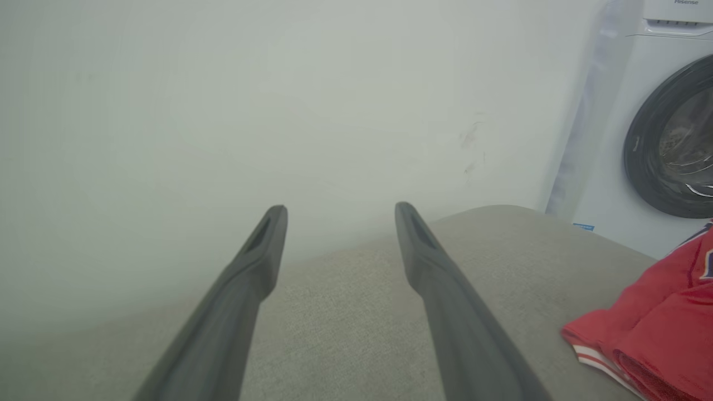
Say which is more distant from the camera: point (416, 22) or point (614, 108).
=> Point (614, 108).
Check which of point (567, 245) and point (571, 49) is farther from the camera.
=> Point (571, 49).
How far into the scene is point (633, 254), counting from the camera?
=> Roughly 41.2 cm.
does the camera sit more than 30 cm from point (454, 72)
True or false?
=> True.
What's the camera's distance to point (608, 37)?
=> Roughly 77.6 cm.
Point (416, 22) is how far from point (614, 108)?
=> Roughly 72.3 cm.
